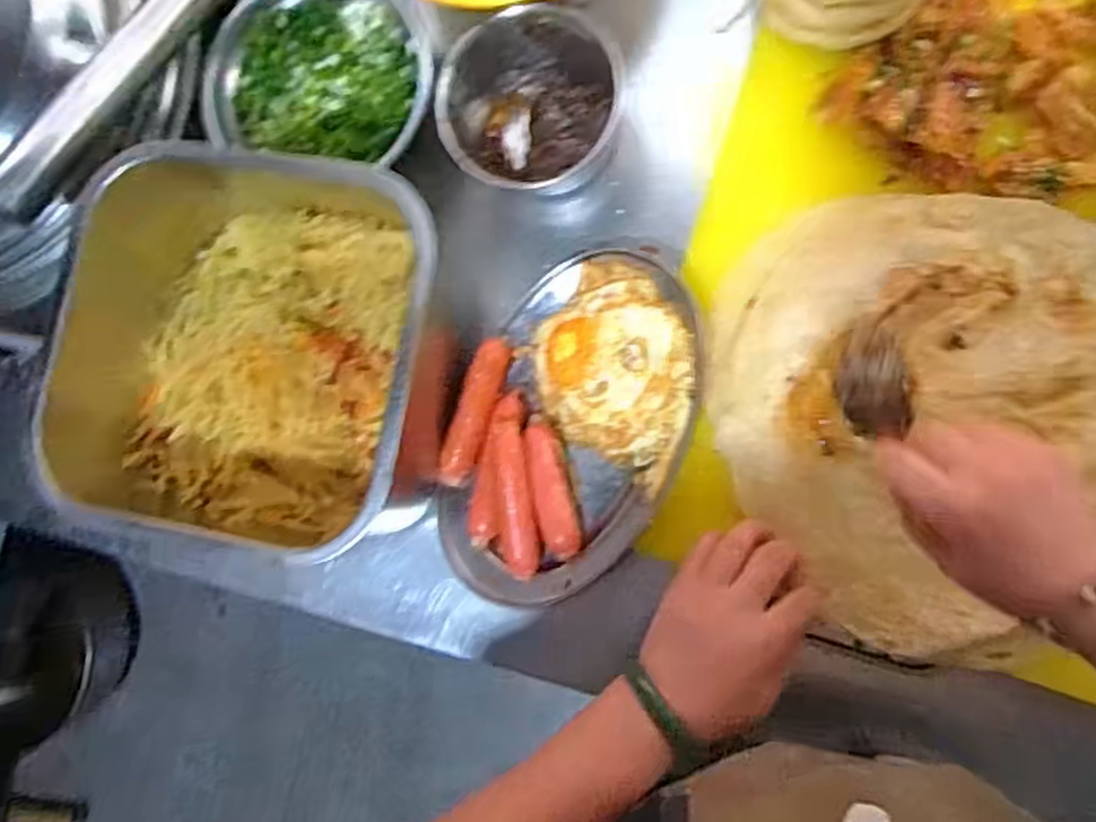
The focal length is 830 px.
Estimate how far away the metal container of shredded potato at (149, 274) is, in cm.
53.8
